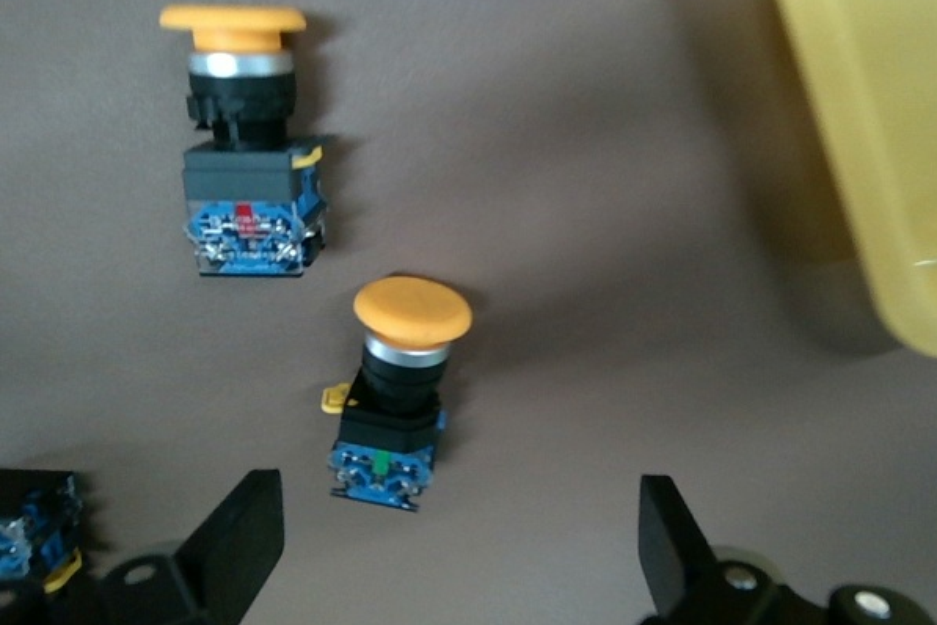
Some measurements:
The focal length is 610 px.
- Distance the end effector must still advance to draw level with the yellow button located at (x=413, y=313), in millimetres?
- around 39mm
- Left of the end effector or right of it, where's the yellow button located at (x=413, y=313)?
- left
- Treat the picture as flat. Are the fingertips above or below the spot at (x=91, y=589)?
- above
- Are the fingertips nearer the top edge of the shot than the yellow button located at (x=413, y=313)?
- no
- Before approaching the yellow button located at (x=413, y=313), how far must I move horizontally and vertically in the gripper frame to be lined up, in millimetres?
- left by 19mm; up by 40mm
